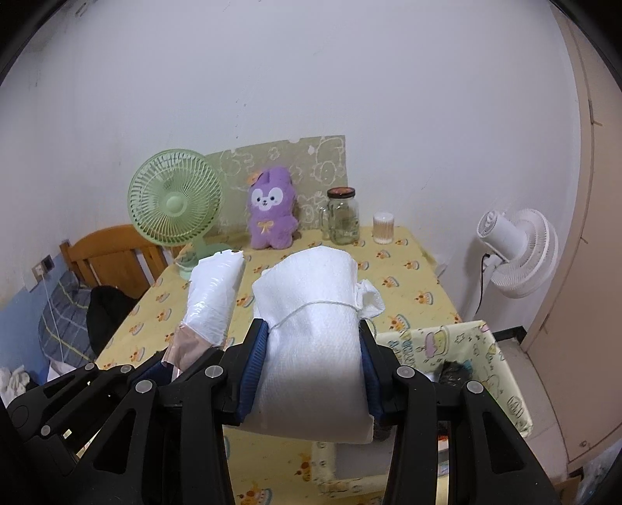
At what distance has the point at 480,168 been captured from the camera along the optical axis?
574mm

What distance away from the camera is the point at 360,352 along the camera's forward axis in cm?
8.9

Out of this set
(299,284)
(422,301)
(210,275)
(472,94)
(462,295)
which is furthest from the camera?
(462,295)

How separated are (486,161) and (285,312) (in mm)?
819

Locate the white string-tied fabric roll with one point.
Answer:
(311, 310)

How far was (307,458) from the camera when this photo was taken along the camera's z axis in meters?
0.207

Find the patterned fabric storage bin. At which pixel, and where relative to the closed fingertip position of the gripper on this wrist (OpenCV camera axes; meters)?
[486, 350], offset (0.196, 0.057, 0.072)

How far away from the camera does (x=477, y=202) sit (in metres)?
0.635

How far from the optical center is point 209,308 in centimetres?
12.6

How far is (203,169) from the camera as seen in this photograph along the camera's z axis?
42.7 cm

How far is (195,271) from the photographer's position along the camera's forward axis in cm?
14.4

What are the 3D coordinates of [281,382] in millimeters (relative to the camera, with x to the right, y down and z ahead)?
(-11, 46, 86)

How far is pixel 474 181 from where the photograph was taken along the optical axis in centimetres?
60.3

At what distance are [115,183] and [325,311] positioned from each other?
99.8 centimetres

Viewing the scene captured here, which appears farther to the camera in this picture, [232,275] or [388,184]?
[388,184]

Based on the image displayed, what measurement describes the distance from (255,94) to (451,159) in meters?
0.600

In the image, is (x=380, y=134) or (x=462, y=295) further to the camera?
(x=462, y=295)

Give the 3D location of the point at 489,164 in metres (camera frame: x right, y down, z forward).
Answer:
(0.584, -0.329, 0.562)
